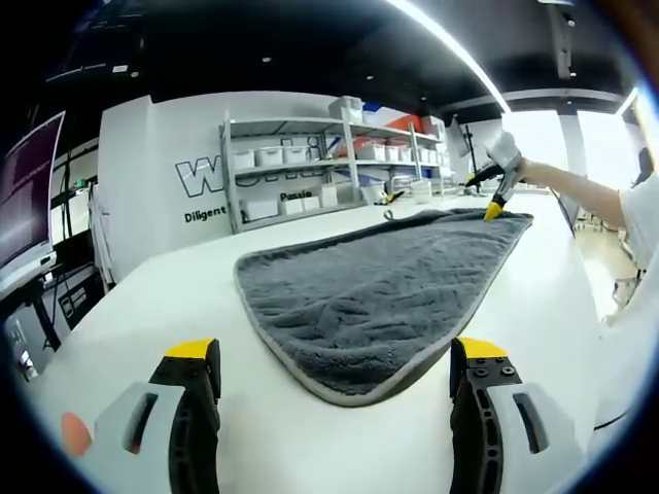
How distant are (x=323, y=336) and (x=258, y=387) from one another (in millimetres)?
65

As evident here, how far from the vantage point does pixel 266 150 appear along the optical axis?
2171 mm

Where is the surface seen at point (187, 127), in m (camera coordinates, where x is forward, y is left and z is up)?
(1.972, 1.818, 1.487)

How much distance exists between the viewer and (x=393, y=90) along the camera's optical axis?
3279 millimetres

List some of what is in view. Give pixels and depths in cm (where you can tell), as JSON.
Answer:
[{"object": "monitor", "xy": [26, 196]}, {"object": "grey herringbone towel", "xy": [381, 283], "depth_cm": 22.8}, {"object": "white table", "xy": [154, 298], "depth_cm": 28.1}]

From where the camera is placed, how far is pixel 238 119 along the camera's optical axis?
5.982ft

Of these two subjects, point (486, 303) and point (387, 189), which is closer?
point (486, 303)

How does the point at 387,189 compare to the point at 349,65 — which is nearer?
the point at 349,65

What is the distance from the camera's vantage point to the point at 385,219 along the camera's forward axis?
2.397 feet

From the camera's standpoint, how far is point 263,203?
239.9 cm

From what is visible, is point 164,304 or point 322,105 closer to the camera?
point 164,304

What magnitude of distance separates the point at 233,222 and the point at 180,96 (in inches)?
77.01

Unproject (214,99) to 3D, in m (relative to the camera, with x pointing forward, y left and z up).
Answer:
(2.095, 1.581, 1.956)

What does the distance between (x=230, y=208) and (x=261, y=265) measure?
239.0 centimetres

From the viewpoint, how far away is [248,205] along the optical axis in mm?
2298

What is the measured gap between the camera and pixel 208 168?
88.19 inches

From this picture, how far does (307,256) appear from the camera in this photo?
387 mm

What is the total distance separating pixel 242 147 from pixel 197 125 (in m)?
0.725
